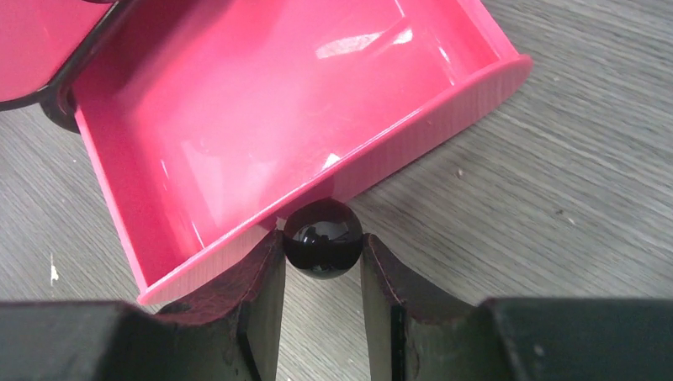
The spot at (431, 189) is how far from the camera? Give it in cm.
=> 15.8 cm
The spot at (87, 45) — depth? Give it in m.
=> 0.153 m
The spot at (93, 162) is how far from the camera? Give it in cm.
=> 17.4 cm
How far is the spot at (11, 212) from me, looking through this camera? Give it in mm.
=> 278 mm
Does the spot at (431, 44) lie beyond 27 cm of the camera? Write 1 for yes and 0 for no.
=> 0
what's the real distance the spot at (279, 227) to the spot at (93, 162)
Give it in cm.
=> 10.4 cm
